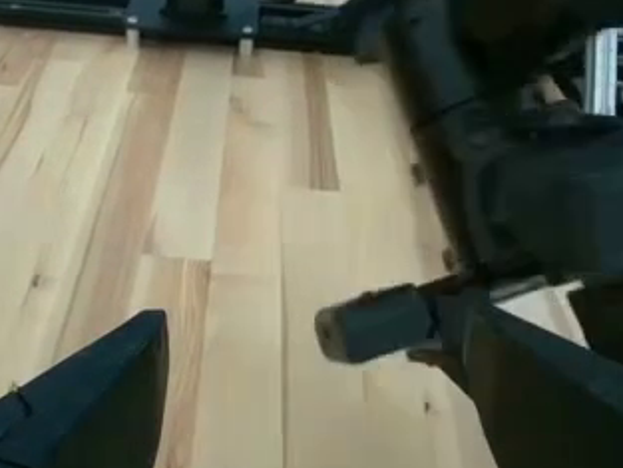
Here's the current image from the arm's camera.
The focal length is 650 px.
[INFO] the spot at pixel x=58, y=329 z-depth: 35.0 cm
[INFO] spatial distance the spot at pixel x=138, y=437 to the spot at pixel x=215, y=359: 27.4 cm
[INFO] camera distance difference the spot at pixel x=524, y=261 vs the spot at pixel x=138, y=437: 16.5 cm
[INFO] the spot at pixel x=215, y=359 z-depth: 35.4 cm
